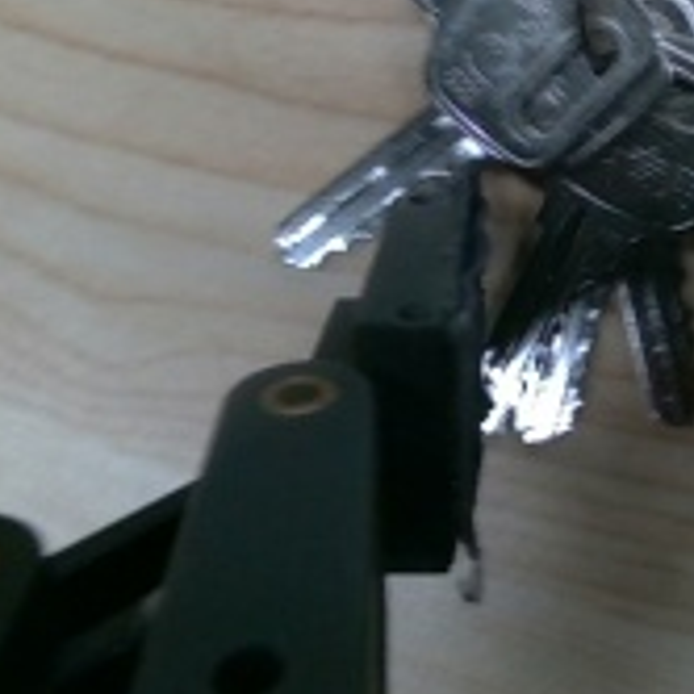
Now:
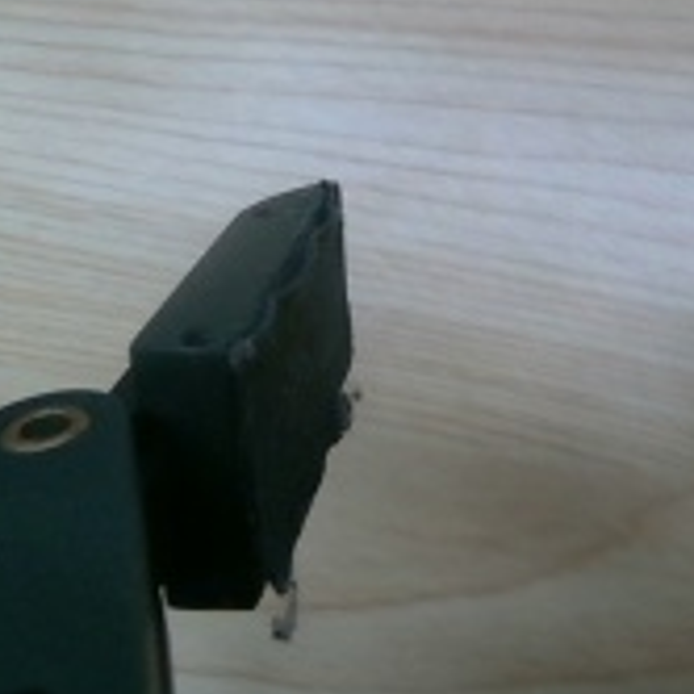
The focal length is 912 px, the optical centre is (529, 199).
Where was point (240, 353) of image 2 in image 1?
on the gripper
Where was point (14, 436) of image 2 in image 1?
on the gripper
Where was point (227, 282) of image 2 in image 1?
on the gripper
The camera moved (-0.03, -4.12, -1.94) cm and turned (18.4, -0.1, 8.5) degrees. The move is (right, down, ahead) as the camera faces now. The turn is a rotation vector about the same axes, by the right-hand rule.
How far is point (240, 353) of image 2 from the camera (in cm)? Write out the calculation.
In image 1: it moves with the camera, so can't triangulate
Depth ≈ 6.7 cm
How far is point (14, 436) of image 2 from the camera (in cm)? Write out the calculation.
In image 1: it moves with the camera, so can't triangulate
Depth ≈ 6.5 cm
